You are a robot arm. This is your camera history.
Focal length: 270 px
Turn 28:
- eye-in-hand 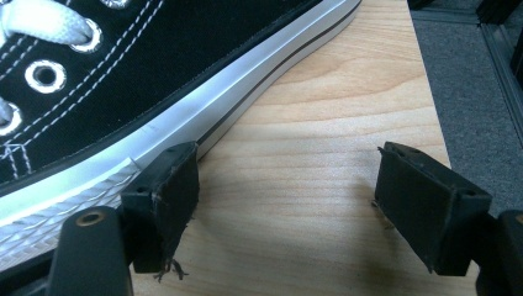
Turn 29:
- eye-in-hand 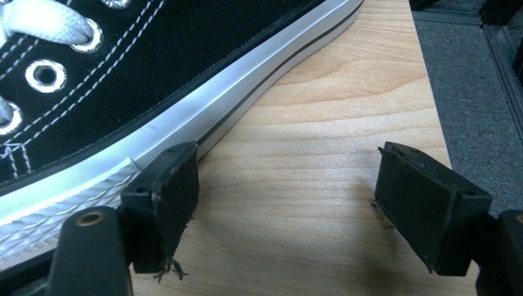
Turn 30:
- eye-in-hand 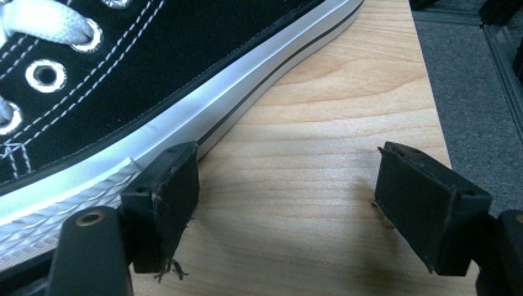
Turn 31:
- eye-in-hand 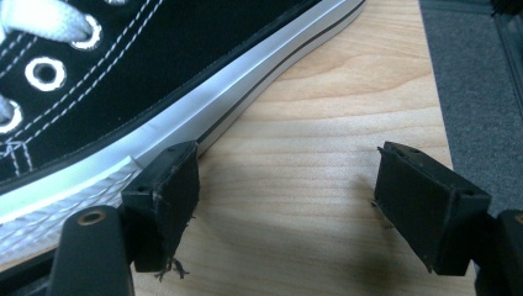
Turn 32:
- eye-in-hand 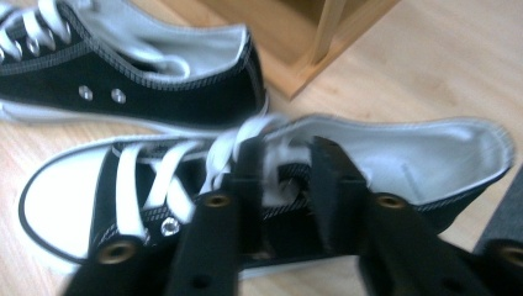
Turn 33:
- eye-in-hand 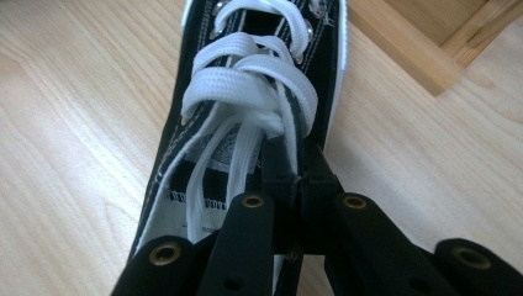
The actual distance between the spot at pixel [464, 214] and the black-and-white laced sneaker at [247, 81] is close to 0.15m.
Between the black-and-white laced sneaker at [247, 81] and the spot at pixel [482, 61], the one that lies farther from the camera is the spot at pixel [482, 61].
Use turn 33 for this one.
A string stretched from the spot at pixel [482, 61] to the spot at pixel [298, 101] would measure 0.16m.
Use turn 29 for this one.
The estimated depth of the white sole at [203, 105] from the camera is 0.10m.
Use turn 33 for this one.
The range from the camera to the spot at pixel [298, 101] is 0.10m.
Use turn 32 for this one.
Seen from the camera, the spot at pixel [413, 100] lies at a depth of 0.22m.
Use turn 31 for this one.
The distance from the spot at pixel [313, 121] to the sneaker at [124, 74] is 0.08m.
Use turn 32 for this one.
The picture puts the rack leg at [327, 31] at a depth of 0.20m.
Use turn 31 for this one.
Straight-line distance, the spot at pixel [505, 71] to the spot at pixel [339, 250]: 1.18m.
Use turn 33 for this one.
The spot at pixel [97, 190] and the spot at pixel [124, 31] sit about 0.10m from each other.
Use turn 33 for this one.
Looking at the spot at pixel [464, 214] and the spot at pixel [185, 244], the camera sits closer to the spot at pixel [185, 244].
